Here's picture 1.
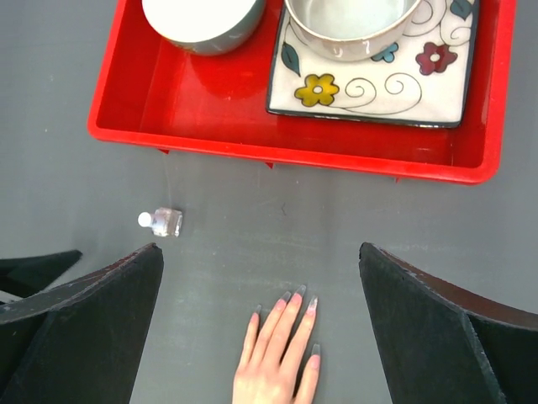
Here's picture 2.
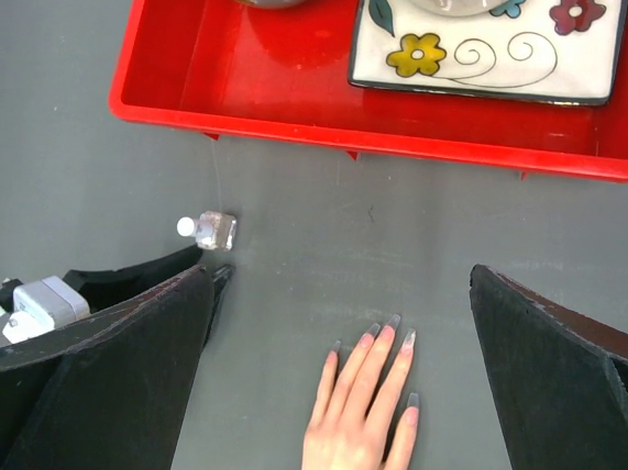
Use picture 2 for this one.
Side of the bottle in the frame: left.
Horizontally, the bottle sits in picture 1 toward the left.
